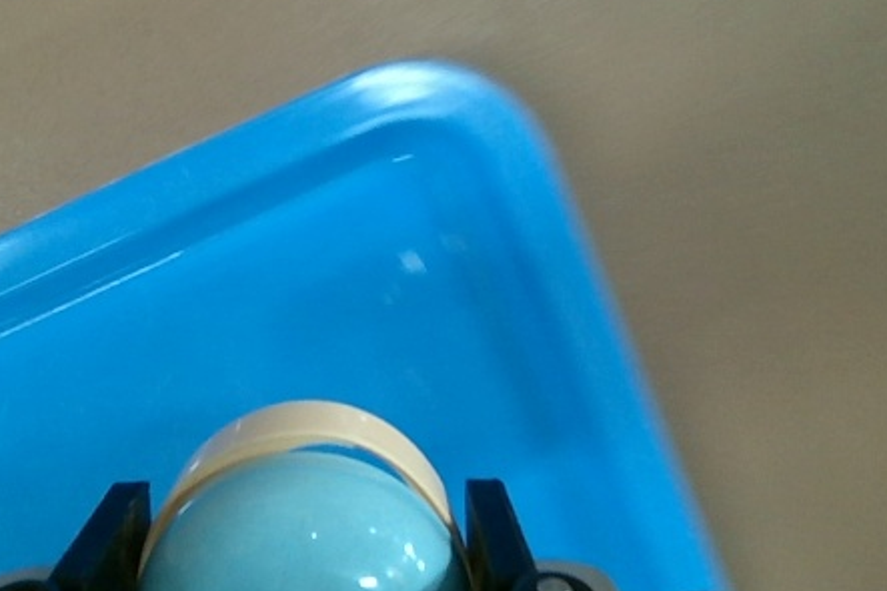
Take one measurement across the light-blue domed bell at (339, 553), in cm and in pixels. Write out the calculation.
Physical size ≈ 5.5 cm
Edge pixels: (143, 553), (463, 553)
Apparent size = 463 - 143 = 320 px
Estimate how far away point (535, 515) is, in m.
0.236
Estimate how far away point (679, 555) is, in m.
0.208
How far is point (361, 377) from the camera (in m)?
0.226
